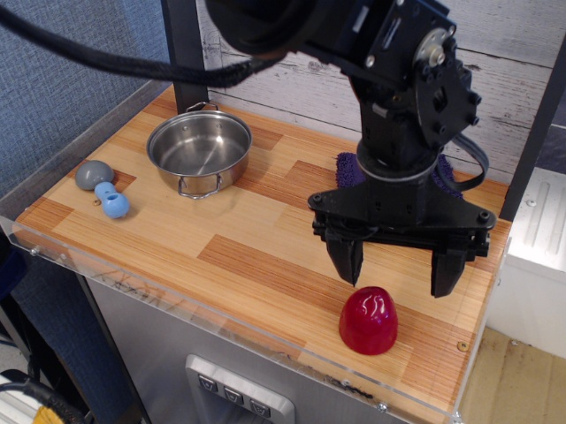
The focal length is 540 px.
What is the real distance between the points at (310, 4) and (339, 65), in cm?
3.9
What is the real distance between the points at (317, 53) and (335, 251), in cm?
16.3
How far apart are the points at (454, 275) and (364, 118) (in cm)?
11.5
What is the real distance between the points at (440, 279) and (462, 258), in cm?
2.6
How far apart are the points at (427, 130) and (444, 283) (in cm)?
12.1
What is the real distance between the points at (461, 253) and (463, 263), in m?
0.009
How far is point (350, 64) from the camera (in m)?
0.189
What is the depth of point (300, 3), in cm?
15.0
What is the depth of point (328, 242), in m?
0.320
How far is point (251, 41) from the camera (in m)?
0.162
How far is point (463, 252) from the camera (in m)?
0.293
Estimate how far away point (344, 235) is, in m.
0.317
